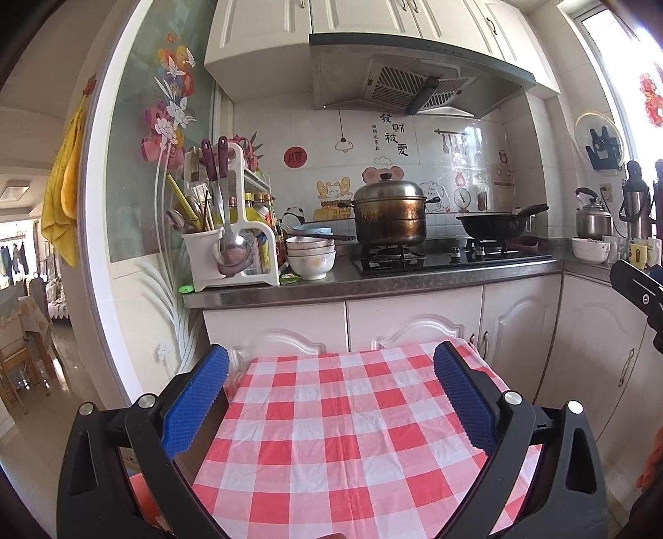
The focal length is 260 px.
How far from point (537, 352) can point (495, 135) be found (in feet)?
3.693

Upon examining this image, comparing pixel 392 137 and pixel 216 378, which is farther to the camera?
pixel 392 137

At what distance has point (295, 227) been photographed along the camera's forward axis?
1.118 metres

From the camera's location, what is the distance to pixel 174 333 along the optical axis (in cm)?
60.9

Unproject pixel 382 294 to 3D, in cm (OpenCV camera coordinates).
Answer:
(12.6, 5.2, 64.4)

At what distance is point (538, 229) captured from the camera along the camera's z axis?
94.1 cm

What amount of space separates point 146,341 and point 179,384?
586 mm

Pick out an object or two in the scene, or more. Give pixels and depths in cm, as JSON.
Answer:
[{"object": "small green wrapper", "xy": [289, 279], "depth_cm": 63.7}, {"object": "utensil rack", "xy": [223, 231], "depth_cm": 53.5}, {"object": "lidded pot", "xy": [389, 216], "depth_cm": 77.0}, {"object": "red-and-white checked tablecloth", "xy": [352, 435], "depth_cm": 37.3}, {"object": "stacked bowls", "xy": [311, 255], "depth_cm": 62.6}]

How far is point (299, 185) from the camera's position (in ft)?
3.556

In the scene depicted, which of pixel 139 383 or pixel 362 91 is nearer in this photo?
pixel 139 383

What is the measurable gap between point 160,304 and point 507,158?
168.8 centimetres

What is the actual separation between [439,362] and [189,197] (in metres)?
0.566

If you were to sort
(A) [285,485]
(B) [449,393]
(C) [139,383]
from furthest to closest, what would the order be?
(C) [139,383]
(A) [285,485]
(B) [449,393]

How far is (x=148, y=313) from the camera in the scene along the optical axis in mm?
510

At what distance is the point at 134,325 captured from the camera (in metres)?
0.451

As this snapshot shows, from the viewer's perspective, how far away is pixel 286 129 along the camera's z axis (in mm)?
1029

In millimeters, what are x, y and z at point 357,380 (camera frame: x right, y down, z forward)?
(55, 239, 535)

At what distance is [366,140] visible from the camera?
1.053 m
